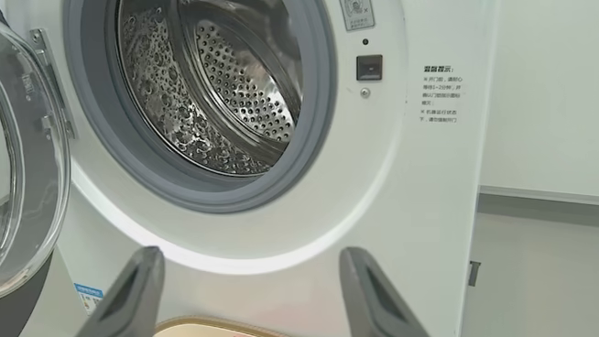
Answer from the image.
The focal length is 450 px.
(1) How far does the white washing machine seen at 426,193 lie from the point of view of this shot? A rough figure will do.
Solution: 45 cm
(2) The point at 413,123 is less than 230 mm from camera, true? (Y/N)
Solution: N
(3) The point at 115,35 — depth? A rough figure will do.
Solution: 54 cm
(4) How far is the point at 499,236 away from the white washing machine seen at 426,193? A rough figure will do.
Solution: 74 cm
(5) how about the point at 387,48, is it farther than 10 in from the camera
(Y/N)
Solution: Y
